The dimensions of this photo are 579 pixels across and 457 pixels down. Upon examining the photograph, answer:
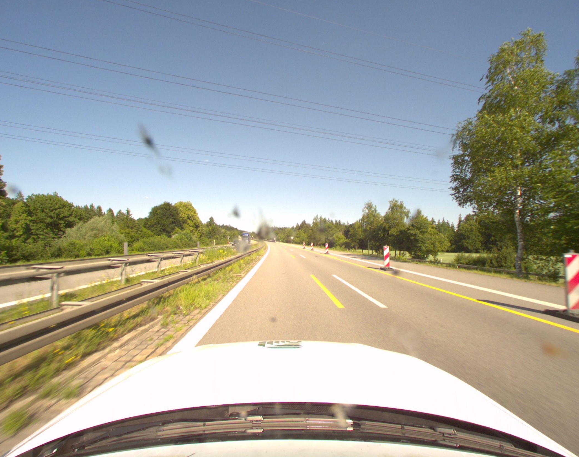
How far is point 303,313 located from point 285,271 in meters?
8.21

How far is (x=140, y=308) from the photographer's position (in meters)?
5.02

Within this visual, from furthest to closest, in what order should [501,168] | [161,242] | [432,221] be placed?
[432,221], [161,242], [501,168]

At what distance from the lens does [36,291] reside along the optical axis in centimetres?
621

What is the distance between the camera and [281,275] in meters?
12.2

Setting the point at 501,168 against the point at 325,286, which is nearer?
the point at 325,286

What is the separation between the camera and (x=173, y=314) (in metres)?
5.18

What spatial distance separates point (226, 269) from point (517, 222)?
14.7 metres

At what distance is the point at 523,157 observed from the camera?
1378 centimetres

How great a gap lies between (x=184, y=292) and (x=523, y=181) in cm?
1544

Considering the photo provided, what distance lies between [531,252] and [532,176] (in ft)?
17.1

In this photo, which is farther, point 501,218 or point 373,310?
point 501,218

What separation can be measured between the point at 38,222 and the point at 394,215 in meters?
96.8

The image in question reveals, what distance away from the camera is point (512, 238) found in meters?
15.1

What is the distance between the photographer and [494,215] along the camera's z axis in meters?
14.1

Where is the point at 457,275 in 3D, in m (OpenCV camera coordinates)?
(6.83, 1.92, 11.28)

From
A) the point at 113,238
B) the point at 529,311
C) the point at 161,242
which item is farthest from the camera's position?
the point at 161,242

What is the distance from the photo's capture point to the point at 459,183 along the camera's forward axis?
1649cm

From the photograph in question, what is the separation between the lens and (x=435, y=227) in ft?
193

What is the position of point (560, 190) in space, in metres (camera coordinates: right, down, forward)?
(10.63, -1.44, 11.20)

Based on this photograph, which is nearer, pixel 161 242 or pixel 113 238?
pixel 113 238

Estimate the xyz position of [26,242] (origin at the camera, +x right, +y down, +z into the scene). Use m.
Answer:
(-20.08, 1.06, 19.34)

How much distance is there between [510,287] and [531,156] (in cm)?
947
